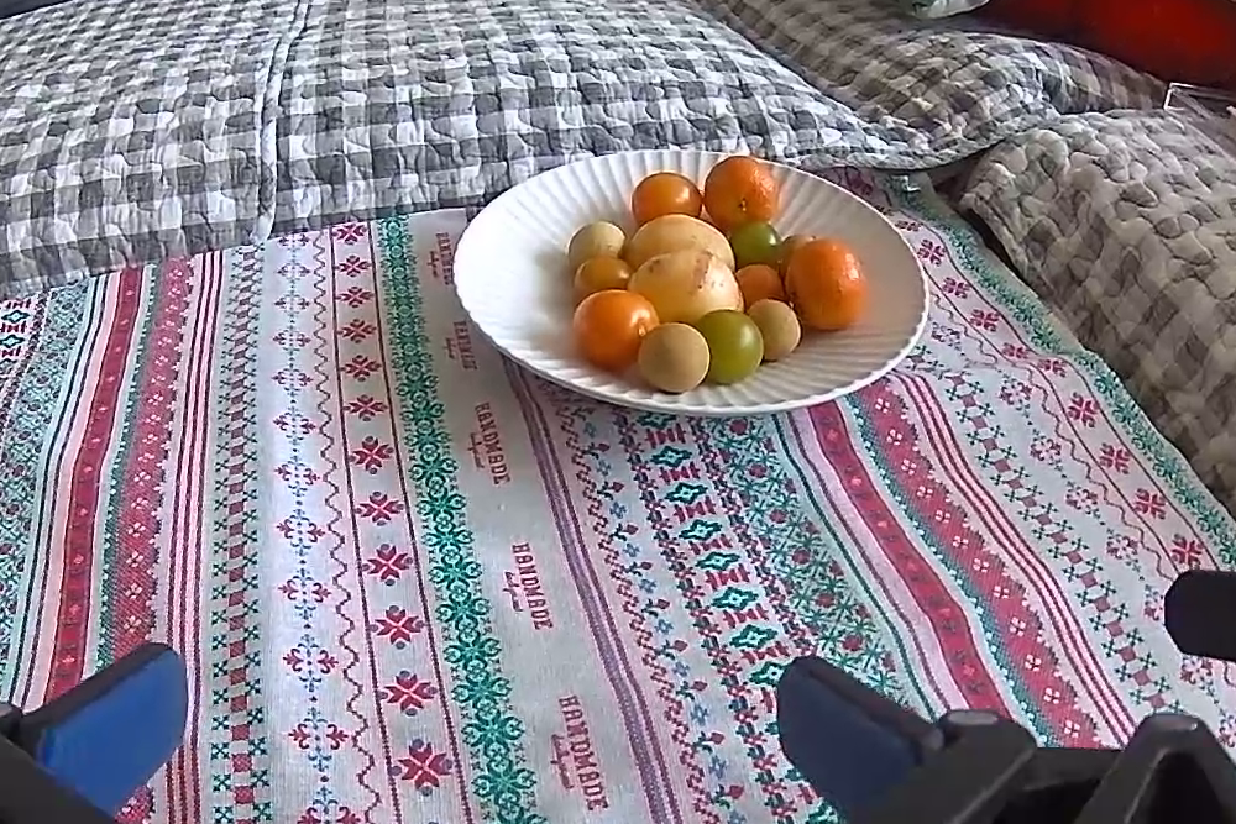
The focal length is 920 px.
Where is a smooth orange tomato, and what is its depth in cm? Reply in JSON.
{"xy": [665, 194], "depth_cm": 43.1}
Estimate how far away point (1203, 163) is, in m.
0.40
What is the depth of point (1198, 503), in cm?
30.9
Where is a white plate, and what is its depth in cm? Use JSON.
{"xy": [513, 283], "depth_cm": 41.5}
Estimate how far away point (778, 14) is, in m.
0.68
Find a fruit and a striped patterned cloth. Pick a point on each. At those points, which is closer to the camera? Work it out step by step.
Fruit: at (609, 329), depth ≈ 35.7 cm
Striped patterned cloth: at (486, 624), depth ≈ 31.6 cm
Comparison: 31.6 < 35.7
Answer: striped patterned cloth
